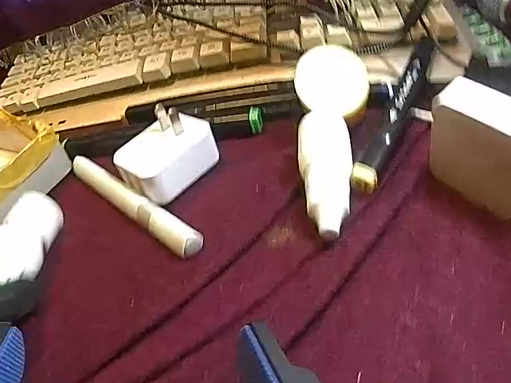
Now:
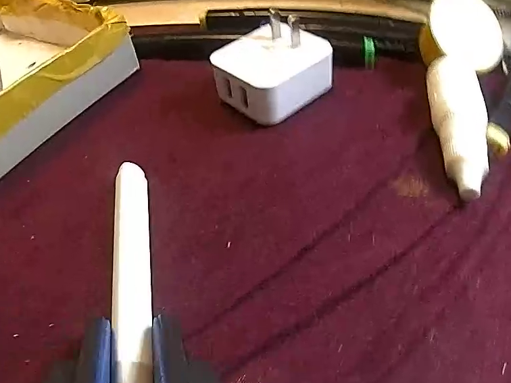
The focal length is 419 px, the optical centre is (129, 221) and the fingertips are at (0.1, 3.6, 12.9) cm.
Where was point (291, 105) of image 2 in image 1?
[182, 183]
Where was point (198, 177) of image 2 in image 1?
[109, 256]
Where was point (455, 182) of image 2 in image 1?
[317, 225]
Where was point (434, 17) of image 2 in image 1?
[300, 77]
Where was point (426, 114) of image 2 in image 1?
[297, 168]
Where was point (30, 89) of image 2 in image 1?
out of view
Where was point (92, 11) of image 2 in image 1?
[30, 124]
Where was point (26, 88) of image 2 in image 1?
out of view
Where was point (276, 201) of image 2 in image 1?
[165, 268]
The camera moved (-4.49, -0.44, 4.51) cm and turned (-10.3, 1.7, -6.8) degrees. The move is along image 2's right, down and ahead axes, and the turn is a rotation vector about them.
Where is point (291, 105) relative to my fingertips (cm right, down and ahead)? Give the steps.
In image 1: (182, 183)
Lens distortion: too large to triangulate
Depth ≈ 16.6 cm
Right of the camera ≈ 7.0 cm
Down from the camera ≈ -5.0 cm
Offset = (right, down, depth) − fingertips = (7.0, -5.0, 16.6) − (0.1, 3.6, 12.9) = (6.9, -8.6, 3.7) cm
Between the fingers? no
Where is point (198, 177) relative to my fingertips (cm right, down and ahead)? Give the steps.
In image 1: (109, 256)
Lens distortion: small
Corrected for the turn = (109, 256) rotated by (10.3, -1.7, 6.8) degrees = (97, 177)
Shift in x = 97 − 198 = -101 px
Pixels from centre = 97 − 129 = -32 px
Depth = (focal length × move right − pixels from centre × move ahead) / shift = (419 × (-4.49) − (-32) × 4.51) / (-101) = (-1881.31 − (-144.32)) / (-101) = -1736.99 / (-101) = 17.2 cm
Right of the camera = (x − centre x) × depth / focal length = (198 − 129) × 17.2 / 419 = 2.8 cm
Down from the camera = (y − centre y) × depth / focal length = (177 − 221) × 17.2 / 419 = -1.8 cm
Offset = (right, down, depth) − fingertips = (2.8, -1.8, 17.2) − (0.1, 3.6, 12.9) = (2.7, -5.4, 4.3) cm
Between the fingers? no
